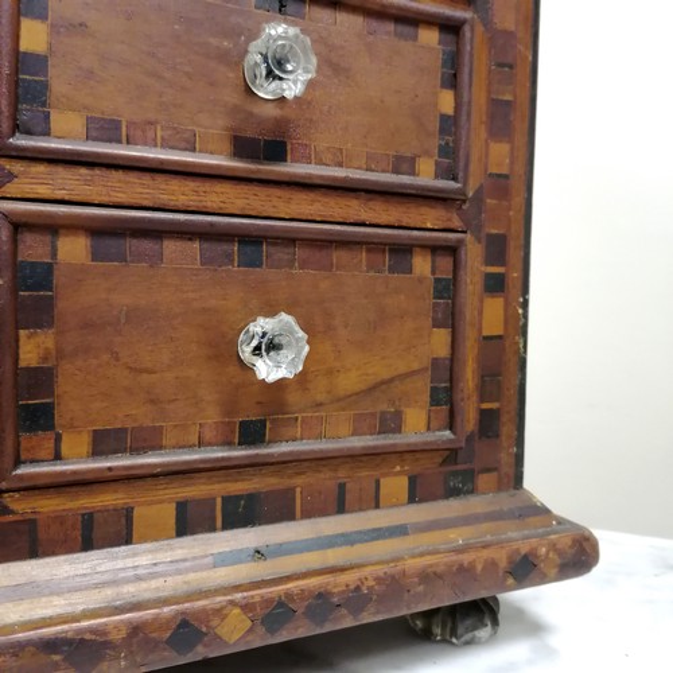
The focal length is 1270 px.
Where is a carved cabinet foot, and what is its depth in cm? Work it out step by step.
Position in the image: (459, 622)
Opposite edges: (412, 626), (498, 618)
Apparent span = sqrt((498 - 412)^2 + (626 - 618)^2) = 86 px
True span ≈ 3.2 cm
Distance from the camera = focal length * true span / apparent span = 1270 * 3.2 / 86 = 47.3 cm
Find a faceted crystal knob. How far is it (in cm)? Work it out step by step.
Position in the image: (279, 62)
Opposite edges: (265, 97), (292, 26)
Apparent span = sqrt((292 - 265)^2 + (97 - 26)^2) = 76 px
True span ≈ 2.4 cm
Distance from the camera = focal length * true span / apparent span = 1270 * 2.4 / 76 = 40.1 cm
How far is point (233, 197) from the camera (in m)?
0.401
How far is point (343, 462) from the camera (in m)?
0.428
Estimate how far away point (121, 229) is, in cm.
38.5
